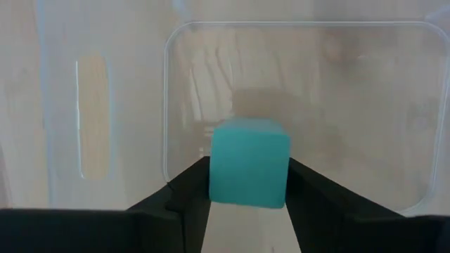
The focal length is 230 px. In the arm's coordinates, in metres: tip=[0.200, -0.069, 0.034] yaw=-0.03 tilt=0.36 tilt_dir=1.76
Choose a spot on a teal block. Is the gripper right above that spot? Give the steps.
Teal block: pixel (250, 163)
Going straight down, the gripper lands at: (248, 168)
Offset right in the picture ≈ 0.001 m
Offset up in the picture ≈ 0.006 m
Picture right, in the arm's axes = (cos(yaw), sin(yaw)) = (cos(-0.03), sin(-0.03)) = (1.000, -0.030)
Picture up, in the arm's axes = (-sin(yaw), cos(yaw)) = (0.030, 1.000)
Move = offset right × picture right + offset up × picture up = 0.001 × (1.000, -0.030) + 0.006 × (0.030, 1.000) = (0.001, 0.006) m
Target = tip + move = (0.200, -0.069) + (0.001, 0.006) = (0.201, -0.063) m
Length of the move = √(0.001² + 0.006²) = 0.006 m
Lined up (within 0.02 m)? 0.006 < 0.02, so yes
